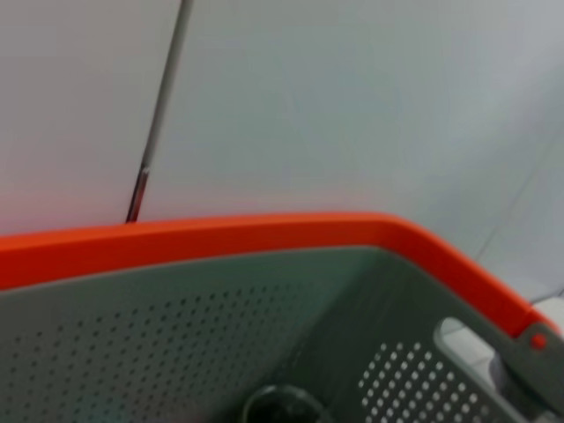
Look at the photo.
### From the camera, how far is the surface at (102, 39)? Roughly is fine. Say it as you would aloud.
twenty-two centimetres

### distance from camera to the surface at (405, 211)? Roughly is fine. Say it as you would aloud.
forty-three centimetres

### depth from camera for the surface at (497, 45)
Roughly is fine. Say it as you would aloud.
thirty-seven centimetres

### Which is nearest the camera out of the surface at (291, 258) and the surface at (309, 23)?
the surface at (309, 23)

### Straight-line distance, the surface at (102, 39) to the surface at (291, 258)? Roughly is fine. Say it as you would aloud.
eighteen centimetres

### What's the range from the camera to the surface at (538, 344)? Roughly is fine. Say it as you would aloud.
thirty-four centimetres

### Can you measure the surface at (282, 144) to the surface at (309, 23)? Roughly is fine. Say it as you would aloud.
seven centimetres

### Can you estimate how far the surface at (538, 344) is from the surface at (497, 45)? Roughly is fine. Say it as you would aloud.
twenty centimetres

